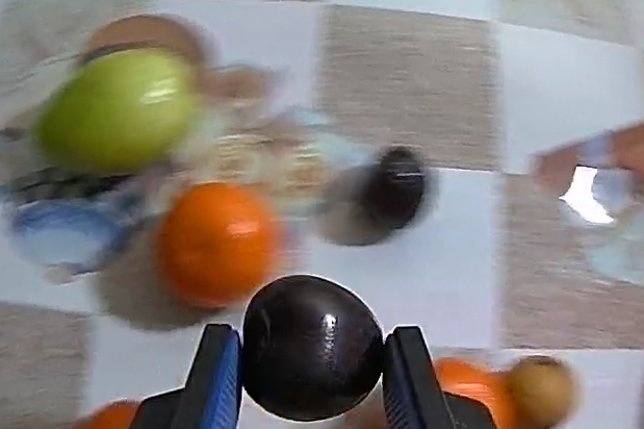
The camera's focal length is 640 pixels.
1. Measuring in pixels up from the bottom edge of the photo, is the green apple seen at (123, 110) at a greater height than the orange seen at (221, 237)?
Yes.
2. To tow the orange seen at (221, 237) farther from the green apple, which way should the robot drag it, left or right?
Right.
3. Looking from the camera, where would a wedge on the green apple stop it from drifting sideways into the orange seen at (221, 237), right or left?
Right.
